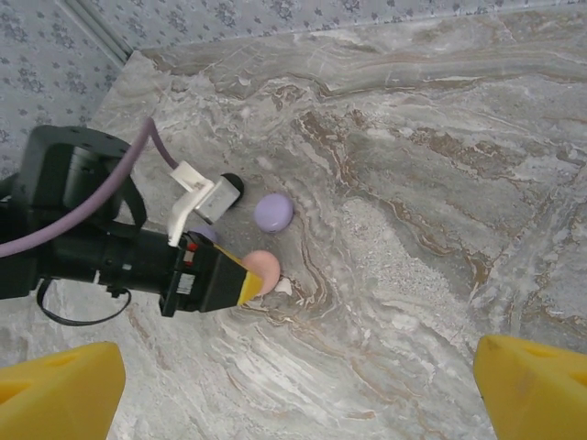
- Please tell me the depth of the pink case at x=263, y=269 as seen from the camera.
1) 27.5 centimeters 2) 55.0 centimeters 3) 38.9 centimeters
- 3
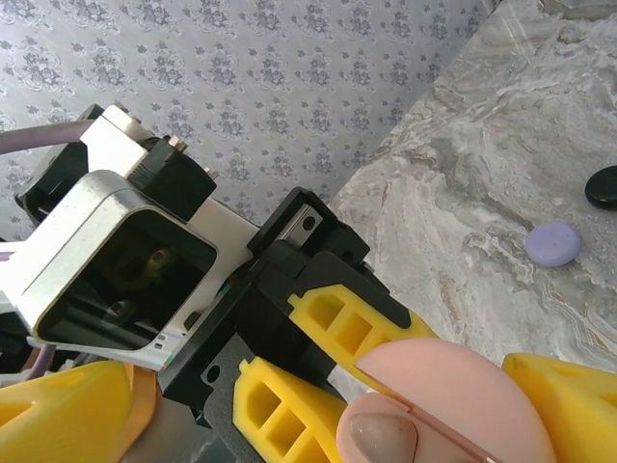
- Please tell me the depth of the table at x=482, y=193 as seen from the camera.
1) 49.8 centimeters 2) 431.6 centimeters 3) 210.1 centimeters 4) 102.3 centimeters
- 1
